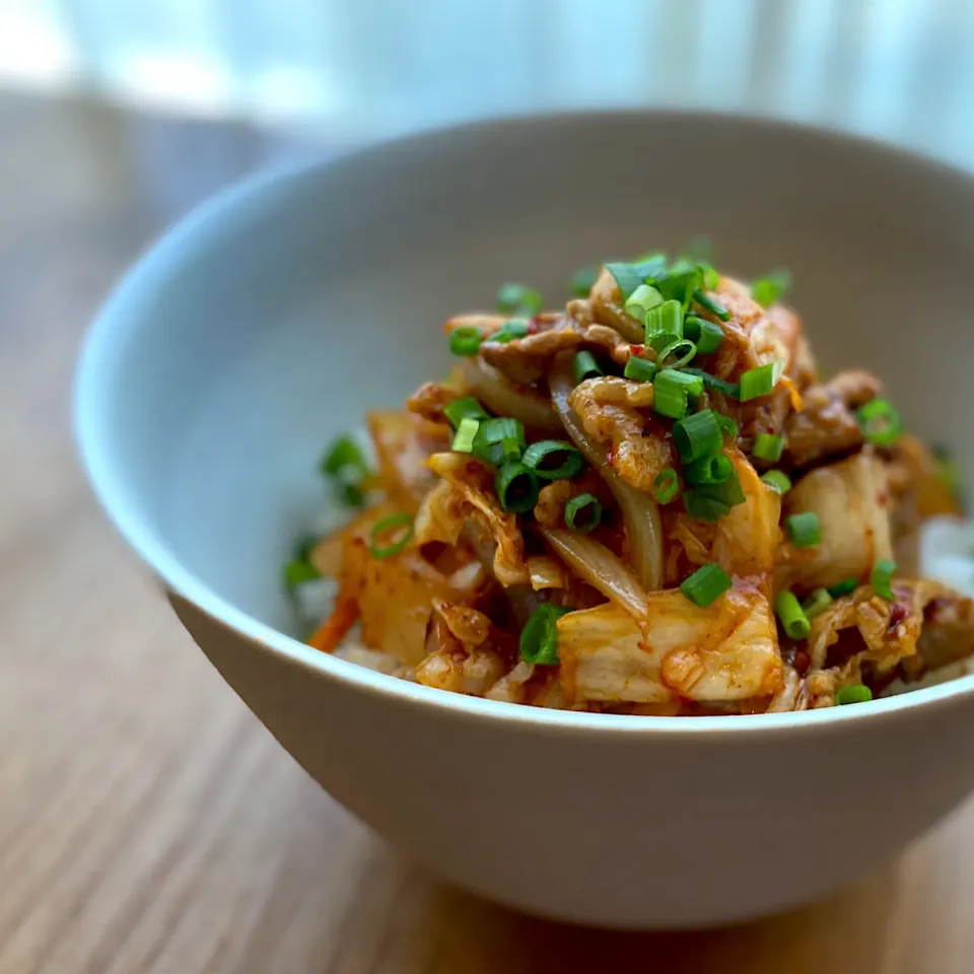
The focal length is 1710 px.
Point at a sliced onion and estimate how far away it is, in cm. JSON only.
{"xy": [620, 489], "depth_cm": 26.6}
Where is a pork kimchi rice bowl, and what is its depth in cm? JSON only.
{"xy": [640, 512], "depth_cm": 26.5}
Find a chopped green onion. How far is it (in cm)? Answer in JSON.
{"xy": [554, 460], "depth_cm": 27.3}
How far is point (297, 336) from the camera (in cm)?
34.2
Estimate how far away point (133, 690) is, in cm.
32.5
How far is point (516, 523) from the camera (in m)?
0.271
